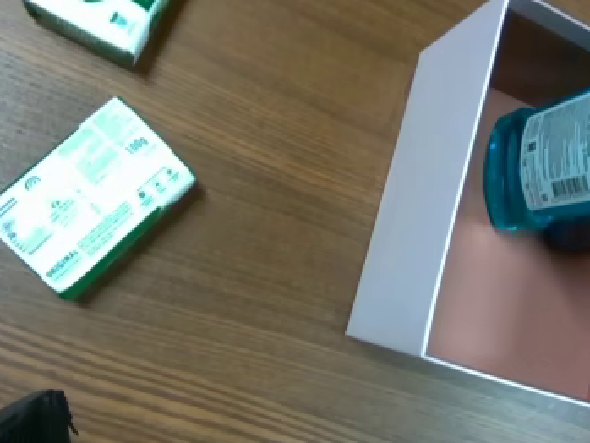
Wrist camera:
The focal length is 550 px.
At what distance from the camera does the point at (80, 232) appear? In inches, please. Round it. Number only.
10

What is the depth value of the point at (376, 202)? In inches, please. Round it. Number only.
13

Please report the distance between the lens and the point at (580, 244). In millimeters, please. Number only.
356

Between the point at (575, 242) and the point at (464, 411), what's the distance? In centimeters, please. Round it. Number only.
14

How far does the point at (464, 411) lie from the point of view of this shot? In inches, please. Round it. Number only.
13

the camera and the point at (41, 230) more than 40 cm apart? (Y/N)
N

